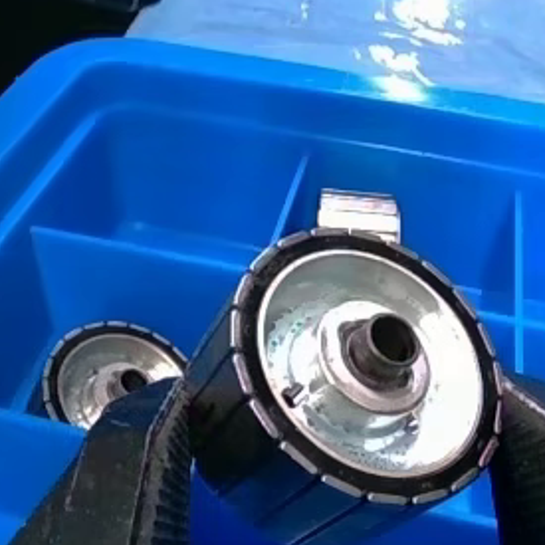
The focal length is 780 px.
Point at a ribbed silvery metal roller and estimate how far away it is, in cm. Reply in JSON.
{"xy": [343, 383], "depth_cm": 8.6}
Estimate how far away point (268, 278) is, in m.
0.092
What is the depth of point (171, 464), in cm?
8.1
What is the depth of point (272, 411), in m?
0.082
